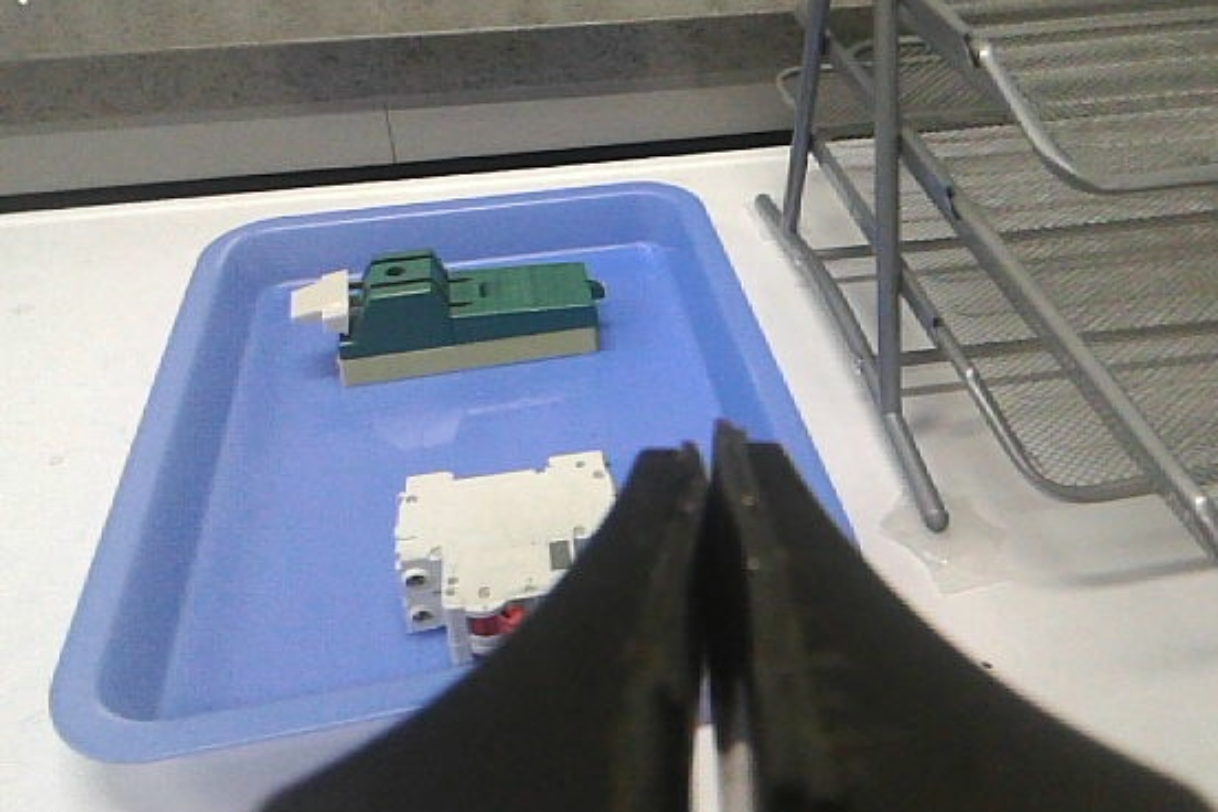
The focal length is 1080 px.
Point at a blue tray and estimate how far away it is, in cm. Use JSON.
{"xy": [237, 618], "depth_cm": 39.6}
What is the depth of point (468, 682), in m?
0.071
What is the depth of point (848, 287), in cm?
57.1
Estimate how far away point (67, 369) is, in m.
0.532
